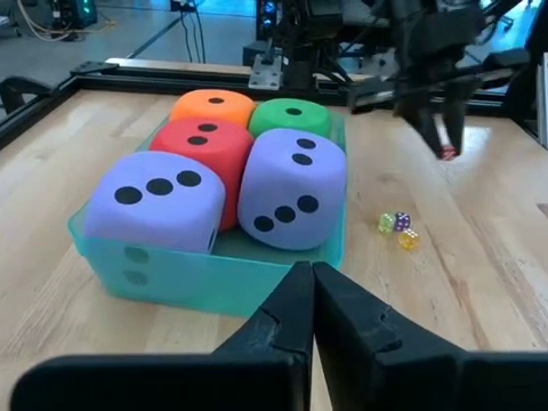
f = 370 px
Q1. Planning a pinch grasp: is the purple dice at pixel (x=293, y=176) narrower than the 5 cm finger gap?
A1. no

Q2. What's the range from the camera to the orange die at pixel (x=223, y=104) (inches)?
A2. 15 in

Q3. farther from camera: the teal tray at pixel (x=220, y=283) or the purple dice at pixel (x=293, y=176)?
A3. the purple dice

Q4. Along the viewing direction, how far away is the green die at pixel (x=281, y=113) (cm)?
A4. 37 cm

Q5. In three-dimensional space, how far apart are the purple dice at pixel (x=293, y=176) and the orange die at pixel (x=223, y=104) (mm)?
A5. 147 mm

